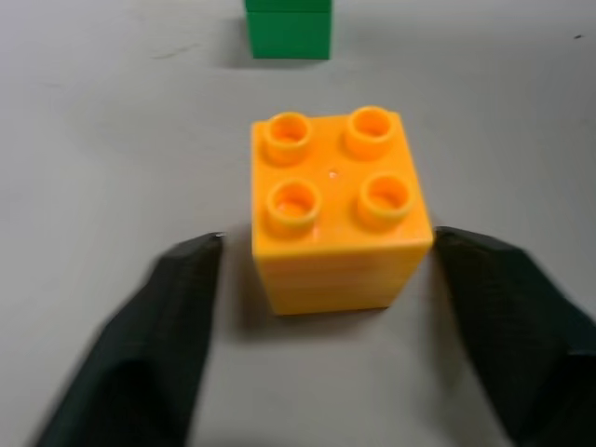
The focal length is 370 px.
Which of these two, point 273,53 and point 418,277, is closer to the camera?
point 418,277

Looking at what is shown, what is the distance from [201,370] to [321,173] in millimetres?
51

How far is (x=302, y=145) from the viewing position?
0.250 feet

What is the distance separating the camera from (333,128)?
3.24 inches

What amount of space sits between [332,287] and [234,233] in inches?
1.50

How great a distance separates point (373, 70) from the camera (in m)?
0.139

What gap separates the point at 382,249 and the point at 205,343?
46 mm

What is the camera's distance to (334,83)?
0.449ft

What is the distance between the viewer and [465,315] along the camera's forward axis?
0.084 meters

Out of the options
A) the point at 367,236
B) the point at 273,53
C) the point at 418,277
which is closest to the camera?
the point at 367,236

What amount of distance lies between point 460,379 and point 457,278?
0.94 inches

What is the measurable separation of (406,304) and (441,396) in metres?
0.023

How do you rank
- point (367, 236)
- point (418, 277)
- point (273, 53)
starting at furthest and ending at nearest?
1. point (273, 53)
2. point (418, 277)
3. point (367, 236)

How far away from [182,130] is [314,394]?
96mm

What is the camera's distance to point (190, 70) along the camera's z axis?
0.144m

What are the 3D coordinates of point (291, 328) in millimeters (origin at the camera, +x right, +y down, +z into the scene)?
(-2, 27, 95)

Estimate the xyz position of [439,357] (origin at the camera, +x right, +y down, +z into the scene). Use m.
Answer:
(0.035, 0.033, 0.090)

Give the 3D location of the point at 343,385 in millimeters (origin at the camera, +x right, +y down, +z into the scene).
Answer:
(11, 38, 87)

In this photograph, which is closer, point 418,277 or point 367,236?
point 367,236

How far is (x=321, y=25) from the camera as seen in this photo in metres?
0.130

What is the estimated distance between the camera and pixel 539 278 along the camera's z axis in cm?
6.9

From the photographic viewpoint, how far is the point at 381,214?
0.067 meters

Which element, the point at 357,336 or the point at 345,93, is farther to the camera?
the point at 345,93
